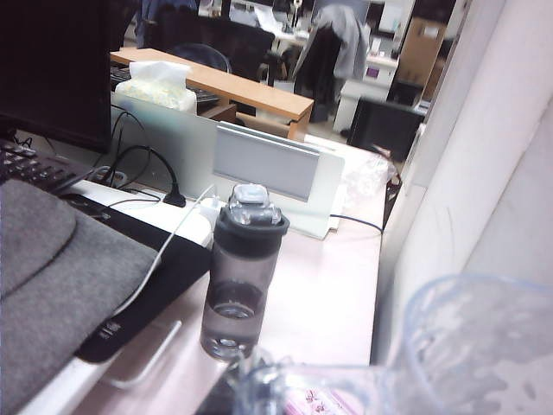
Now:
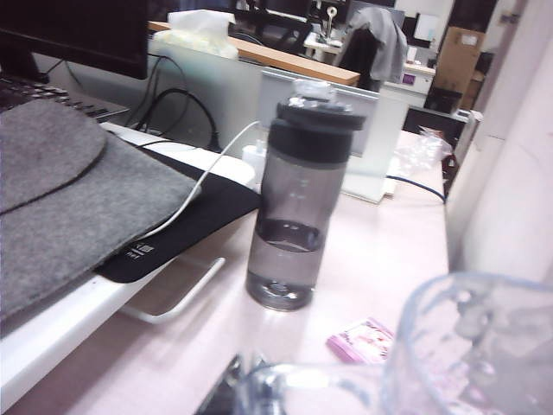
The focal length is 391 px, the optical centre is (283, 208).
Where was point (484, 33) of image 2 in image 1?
[445, 25]
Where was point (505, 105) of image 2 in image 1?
[427, 159]
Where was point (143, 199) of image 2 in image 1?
[111, 278]
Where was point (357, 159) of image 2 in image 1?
[302, 204]
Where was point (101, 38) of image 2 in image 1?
[67, 117]
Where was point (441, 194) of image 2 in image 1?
[380, 225]
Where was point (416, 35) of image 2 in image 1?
[380, 26]
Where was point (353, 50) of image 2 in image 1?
[317, 49]
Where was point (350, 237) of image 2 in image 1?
[294, 279]
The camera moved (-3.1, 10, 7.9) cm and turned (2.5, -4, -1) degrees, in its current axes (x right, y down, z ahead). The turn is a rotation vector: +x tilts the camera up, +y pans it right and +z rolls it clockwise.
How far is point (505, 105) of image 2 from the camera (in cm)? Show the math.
In image 1: (427, 159)
Lens distortion: small
Without the rotation = (427, 159) rotated by (-2.5, 4, 1) degrees = (459, 178)
Disparity in y = 178 - 105 = 73 px
Pixels from centre = 178 - 208 = -30 px
Depth = (focal length * move down - pixels from centre * move ahead) / disparity = (391 * 10 - (-30) * 7.9) / 73 = (3910 - (-237)) / 73 = 4147 / 73 = 56.8 cm
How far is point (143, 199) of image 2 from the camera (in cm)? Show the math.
In image 1: (111, 278)
Lens distortion: small
Without the rotation = (111, 278) rotated by (-2.5, 4, 1) degrees = (140, 291)
Disparity in y = 291 - 199 = 92 px
Pixels from centre = 291 - 208 = 83 px
Depth = (focal length * move down - pixels from centre * move ahead) / disparity = (391 * 10 - 83 * 7.9) / 92 = (3910 - 655.7) / 92 = 3254.3 / 92 = 35.4 cm
